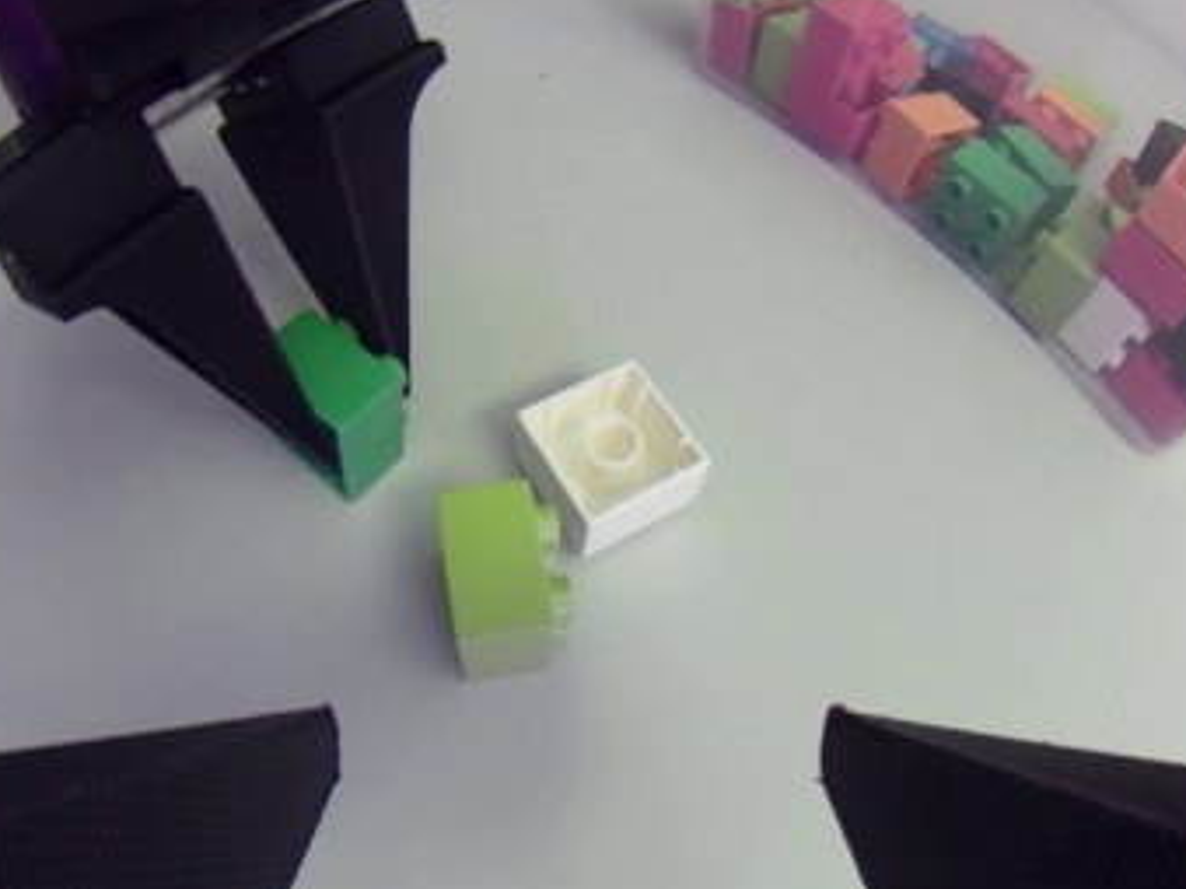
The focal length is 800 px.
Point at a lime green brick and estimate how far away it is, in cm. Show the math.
Position in the image: (509, 596)
Edge pixels: (449, 586), (549, 570)
Span in the image = √((549 − 449)² + (586 − 570)²) = 101 px
True span ≈ 1.9 cm
Distance from the camera = focal length × true span ÷ span in the image = 800 × 1.9 ÷ 101 = 15.0 cm
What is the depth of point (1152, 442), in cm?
21.4
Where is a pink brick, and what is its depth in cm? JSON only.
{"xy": [1149, 271], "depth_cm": 18.0}
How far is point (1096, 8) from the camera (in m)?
0.14
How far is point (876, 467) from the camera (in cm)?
20.5
